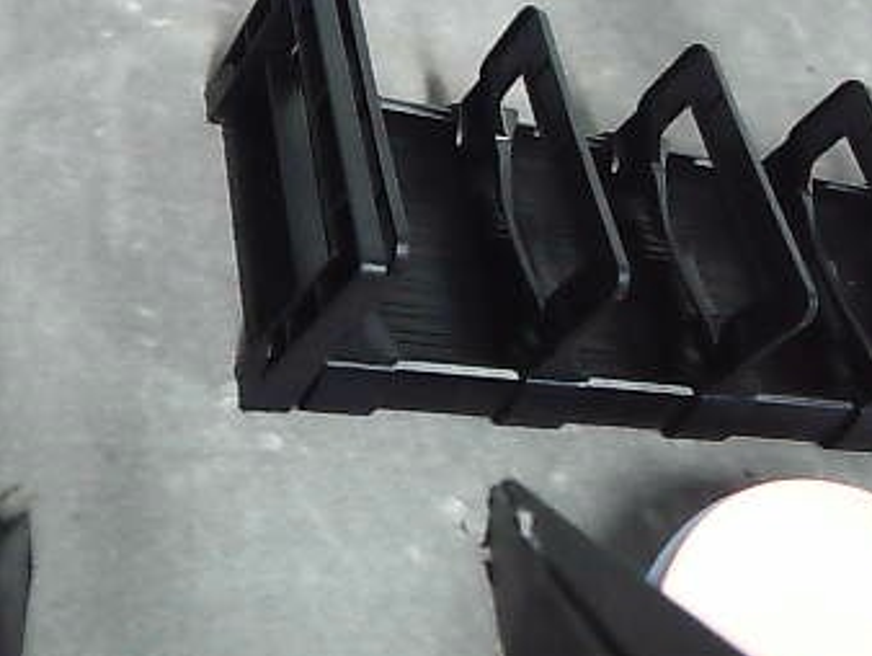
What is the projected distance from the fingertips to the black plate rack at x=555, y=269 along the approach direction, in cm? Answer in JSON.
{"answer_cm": 23.8}
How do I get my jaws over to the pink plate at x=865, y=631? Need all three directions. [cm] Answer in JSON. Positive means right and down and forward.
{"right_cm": 18.9, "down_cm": 17.5, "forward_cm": 20.1}
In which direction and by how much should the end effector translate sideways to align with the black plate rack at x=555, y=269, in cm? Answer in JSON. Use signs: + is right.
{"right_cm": 9.1}
